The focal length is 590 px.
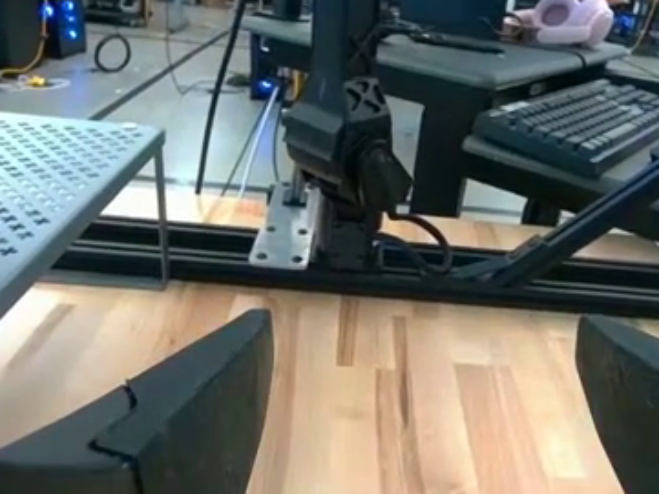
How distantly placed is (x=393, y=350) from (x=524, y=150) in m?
0.348

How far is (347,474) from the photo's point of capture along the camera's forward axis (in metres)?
0.343

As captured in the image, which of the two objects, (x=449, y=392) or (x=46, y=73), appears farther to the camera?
(x=46, y=73)

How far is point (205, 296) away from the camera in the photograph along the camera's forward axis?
1.628 ft

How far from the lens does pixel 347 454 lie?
357 mm

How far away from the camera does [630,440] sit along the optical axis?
8.6 centimetres

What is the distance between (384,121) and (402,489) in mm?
266

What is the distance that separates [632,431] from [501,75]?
0.716 metres

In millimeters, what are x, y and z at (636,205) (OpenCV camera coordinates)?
(251, -34, 464)

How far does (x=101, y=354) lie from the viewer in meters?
0.423

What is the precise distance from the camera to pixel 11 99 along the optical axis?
11.621 ft

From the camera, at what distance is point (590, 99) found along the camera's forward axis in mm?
828

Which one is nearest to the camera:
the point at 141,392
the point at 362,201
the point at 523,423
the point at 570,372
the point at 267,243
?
the point at 141,392

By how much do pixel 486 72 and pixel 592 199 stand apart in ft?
0.735

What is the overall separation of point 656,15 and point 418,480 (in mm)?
4449

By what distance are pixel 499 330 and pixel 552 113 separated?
0.376 m

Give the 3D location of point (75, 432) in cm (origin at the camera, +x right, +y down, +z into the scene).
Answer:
(-2.7, 2.0, 6.5)

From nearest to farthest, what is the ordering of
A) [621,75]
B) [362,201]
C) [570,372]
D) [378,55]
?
[570,372], [362,201], [378,55], [621,75]

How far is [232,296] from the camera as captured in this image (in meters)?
0.499

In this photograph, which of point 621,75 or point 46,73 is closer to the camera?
point 621,75

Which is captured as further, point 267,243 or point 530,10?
point 530,10

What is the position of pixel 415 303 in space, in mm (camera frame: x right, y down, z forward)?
(75, 48, 506)

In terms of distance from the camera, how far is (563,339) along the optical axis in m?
0.474
